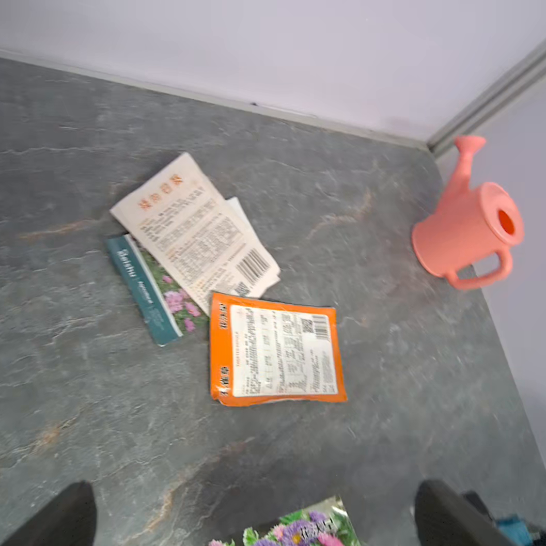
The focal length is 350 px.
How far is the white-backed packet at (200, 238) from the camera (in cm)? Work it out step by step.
Actual span ~ 16.8 cm
Opposite edges: (147, 181), (254, 296)
Apparent span = sqrt((254 - 147)**2 + (296 - 181)**2) = 157 px
Distance from the camera = focal length * actual span / apparent span = 350 * 16.8 / 157 = 37.5 cm
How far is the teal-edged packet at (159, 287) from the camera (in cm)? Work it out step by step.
Actual span ~ 10.4 cm
Opposite edges: (135, 240), (184, 334)
Apparent span = sqrt((184 - 135)**2 + (334 - 240)**2) = 106 px
Distance from the camera = focal length * actual span / apparent span = 350 * 10.4 / 106 = 34.3 cm
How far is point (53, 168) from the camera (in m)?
0.353
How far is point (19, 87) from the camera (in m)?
0.363
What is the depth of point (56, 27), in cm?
36.9
